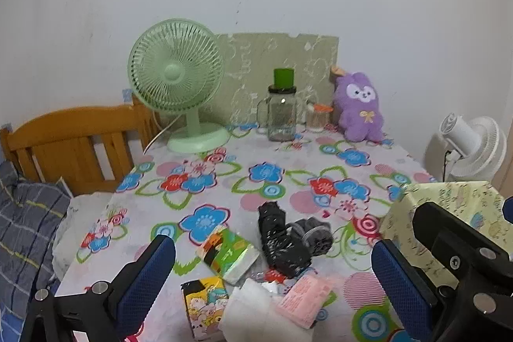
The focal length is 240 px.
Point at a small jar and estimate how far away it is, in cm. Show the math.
Location: (317, 119)
Endpoints: (306, 115), (330, 117)
Apparent span = sqrt((330 - 306)^2 + (117 - 115)^2) = 24 px
Actual span ≈ 7.0 cm
Depth = focal length * actual span / apparent span = 240 * 7.0 / 24 = 70.0 cm
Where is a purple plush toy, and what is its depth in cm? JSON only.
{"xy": [359, 107], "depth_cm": 61.7}
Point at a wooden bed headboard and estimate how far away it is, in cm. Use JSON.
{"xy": [74, 146], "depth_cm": 67.0}
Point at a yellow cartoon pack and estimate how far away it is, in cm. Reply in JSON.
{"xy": [204, 302], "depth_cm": 22.2}
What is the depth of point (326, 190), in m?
0.439
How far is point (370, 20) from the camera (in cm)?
59.9
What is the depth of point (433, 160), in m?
0.874
